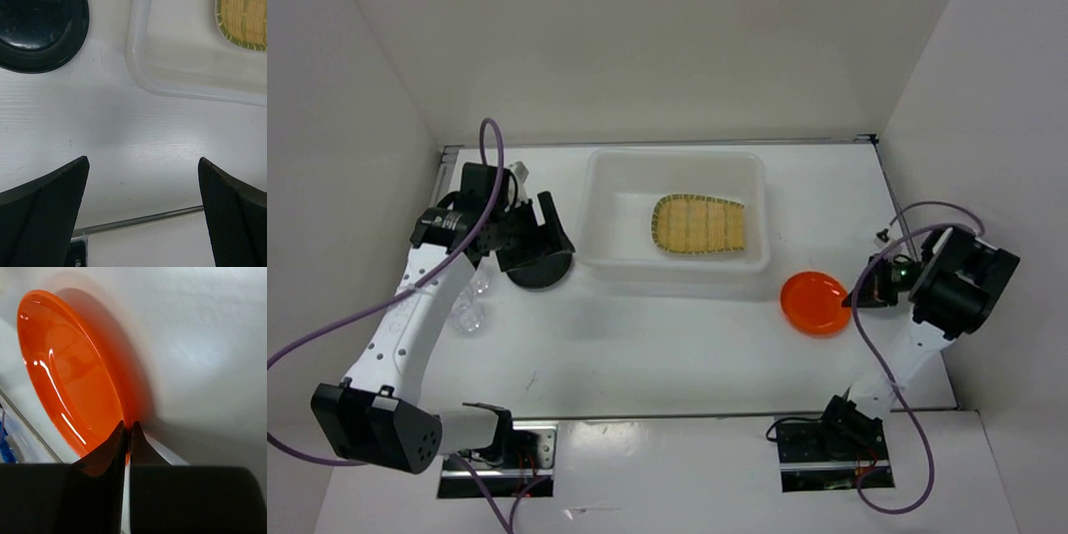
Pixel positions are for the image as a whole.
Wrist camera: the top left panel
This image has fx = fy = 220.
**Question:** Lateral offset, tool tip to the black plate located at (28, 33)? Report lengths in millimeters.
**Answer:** The left-right offset of the black plate located at (28, 33) with respect to the end effector is 148 mm left.

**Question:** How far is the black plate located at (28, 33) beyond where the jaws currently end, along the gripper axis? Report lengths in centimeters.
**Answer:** For the fingertips to be even with the black plate located at (28, 33), the arm must advance 18.7 cm.

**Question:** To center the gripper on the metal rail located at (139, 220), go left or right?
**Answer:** To grasp the metal rail located at (139, 220), the jaws have to slide left.

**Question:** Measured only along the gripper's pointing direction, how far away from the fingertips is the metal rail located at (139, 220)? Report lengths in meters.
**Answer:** The along-axis distance from the fingertips to the metal rail located at (139, 220) works out to 0.066 m.

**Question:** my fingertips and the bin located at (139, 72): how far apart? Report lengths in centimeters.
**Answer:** The gap from the gripper tips to the bin located at (139, 72) is around 10.5 cm.

